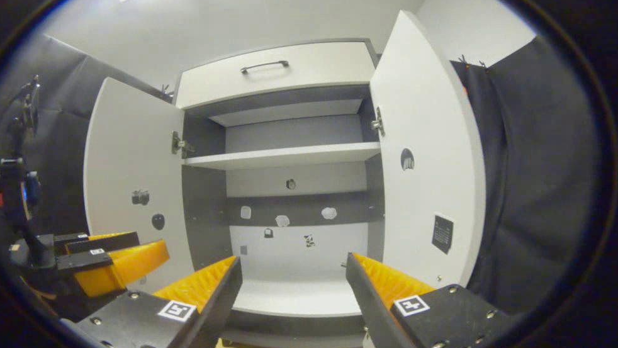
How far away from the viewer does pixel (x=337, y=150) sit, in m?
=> 0.413 meters.
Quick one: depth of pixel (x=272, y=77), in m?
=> 0.405 meters.
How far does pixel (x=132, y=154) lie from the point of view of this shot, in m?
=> 0.272 meters.
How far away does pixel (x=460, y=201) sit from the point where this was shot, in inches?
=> 6.0 inches.
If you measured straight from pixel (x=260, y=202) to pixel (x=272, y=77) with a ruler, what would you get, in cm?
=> 47.6 centimeters.
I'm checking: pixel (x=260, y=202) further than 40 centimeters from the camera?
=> Yep.
